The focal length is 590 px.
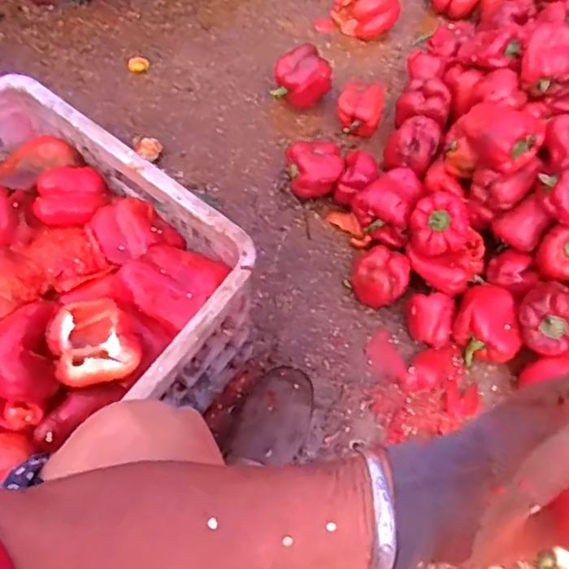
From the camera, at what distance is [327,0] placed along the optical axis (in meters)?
1.13

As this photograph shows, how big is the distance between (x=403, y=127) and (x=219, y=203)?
0.32 metres

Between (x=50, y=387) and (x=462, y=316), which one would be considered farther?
(x=462, y=316)

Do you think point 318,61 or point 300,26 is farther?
point 300,26

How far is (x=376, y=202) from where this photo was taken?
2.755ft

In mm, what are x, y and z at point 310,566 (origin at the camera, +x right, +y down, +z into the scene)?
(12, 125, 260)

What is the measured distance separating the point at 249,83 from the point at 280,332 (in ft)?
1.53

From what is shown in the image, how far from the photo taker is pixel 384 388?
2.674 feet

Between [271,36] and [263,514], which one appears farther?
[271,36]

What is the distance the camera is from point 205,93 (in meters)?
1.02

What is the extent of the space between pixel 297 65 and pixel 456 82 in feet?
0.85

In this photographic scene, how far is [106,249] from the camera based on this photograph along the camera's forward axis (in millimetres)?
615

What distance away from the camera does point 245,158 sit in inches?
37.92

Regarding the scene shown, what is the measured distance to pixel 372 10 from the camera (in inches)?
41.38

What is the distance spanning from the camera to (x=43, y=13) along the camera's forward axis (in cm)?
107.4

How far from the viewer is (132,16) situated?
108.1 cm

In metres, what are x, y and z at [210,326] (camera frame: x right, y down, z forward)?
(-0.069, 0.039, 0.545)

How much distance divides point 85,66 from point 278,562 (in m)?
0.97

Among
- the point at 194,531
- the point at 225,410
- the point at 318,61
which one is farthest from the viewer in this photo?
the point at 318,61

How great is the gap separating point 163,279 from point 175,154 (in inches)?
16.69

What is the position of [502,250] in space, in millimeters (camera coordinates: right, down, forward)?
(319, -49, 861)

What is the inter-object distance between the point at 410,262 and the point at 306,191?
194mm

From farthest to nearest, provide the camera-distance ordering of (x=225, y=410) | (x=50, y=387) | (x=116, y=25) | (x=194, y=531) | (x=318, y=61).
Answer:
(x=116, y=25)
(x=318, y=61)
(x=225, y=410)
(x=50, y=387)
(x=194, y=531)
